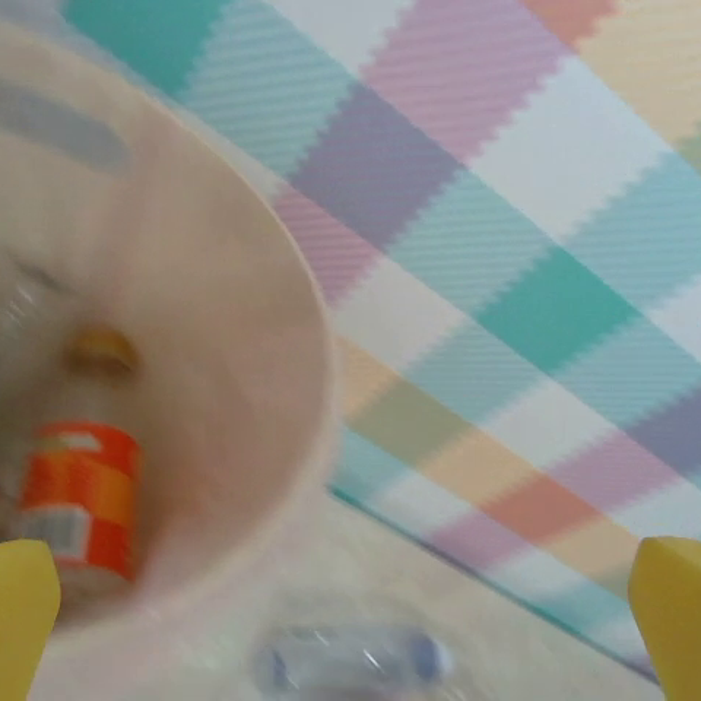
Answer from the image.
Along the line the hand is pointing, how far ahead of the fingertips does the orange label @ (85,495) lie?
~15.5 centimeters
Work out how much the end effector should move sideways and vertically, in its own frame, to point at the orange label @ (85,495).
12.5 centimeters to the left / 11.5 centimeters down
